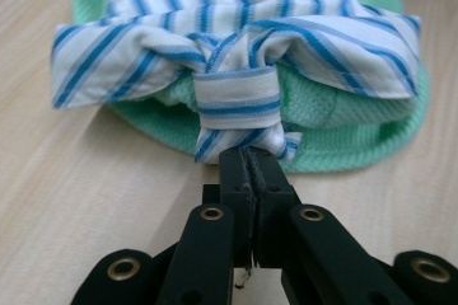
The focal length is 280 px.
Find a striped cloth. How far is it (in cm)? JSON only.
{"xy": [344, 41], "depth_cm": 8.2}
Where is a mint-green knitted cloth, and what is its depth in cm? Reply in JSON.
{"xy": [323, 117], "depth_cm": 9.5}
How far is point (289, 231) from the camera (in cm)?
7.0
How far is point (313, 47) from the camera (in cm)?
8.3
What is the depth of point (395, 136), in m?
0.130
